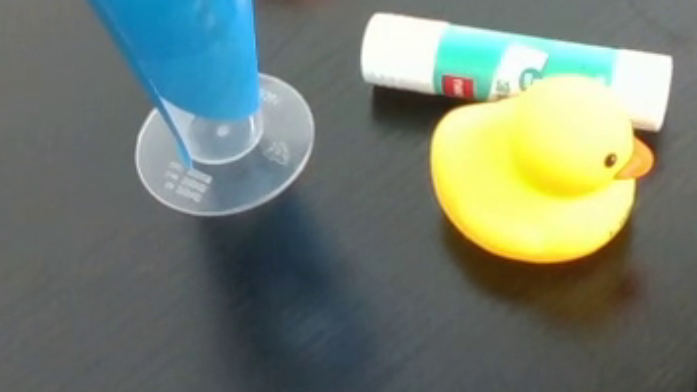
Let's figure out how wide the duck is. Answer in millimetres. 52
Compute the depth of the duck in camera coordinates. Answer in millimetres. 287
